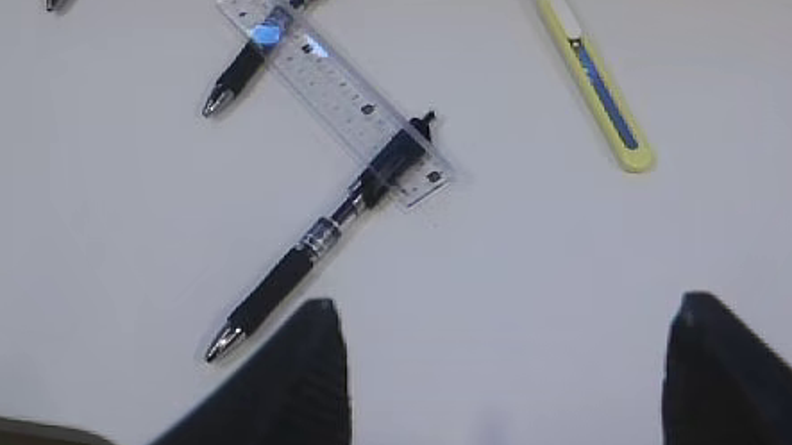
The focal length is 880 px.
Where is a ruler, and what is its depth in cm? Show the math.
Location: (338, 95)
Edge pixels: (312, 112), (354, 71)
Span in pixels = √((354 - 312)² + (112 - 71)²) = 59 px
Physical span ≈ 2.9 cm
Distance = focal length · physical span / span in pixels = 880 · 2.9 / 59 = 43.3 cm
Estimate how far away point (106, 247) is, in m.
0.37
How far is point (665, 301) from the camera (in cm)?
36.4
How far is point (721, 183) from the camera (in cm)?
40.2
